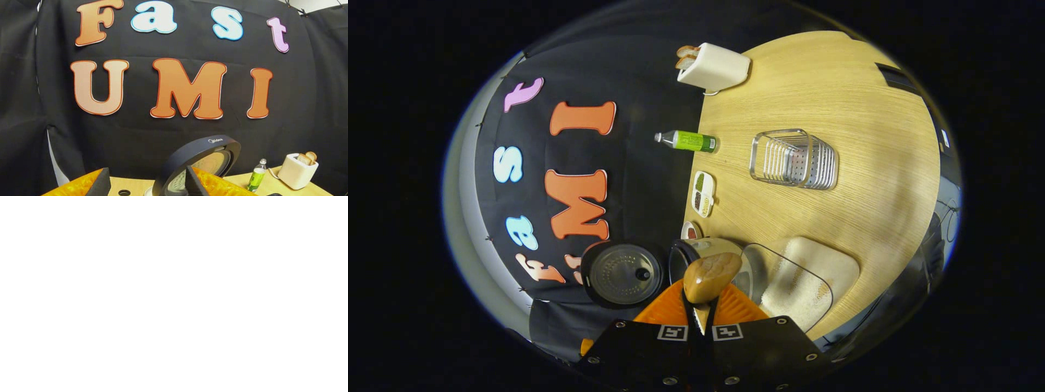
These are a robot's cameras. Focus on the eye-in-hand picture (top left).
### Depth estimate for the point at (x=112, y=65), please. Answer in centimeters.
Approximately 75.2 cm.

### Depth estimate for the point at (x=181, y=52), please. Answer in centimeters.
Approximately 77.8 cm.

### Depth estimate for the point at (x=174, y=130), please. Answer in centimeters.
Approximately 80.9 cm.

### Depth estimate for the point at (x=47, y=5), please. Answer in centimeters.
Approximately 64.0 cm.

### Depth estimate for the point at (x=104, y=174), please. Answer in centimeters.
Approximately 12.3 cm.

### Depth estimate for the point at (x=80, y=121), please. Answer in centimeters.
Approximately 79.8 cm.

